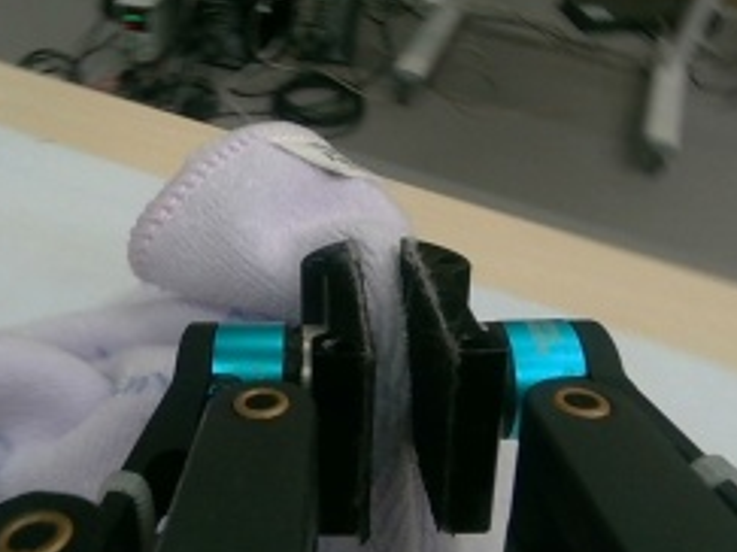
depth of the point at 323,98 (meters) ... 1.56
lens-to-point at 307,92 distance (meters) ... 1.57
the point at 277,110 range from camera (meters) ... 1.51
camera depth of the point at 696,468 (meters) ... 0.07
measured depth of the point at 410,392 (meters) ... 0.09
z offset the point at 626,34 from the point at 159,456 (meters) ... 1.88
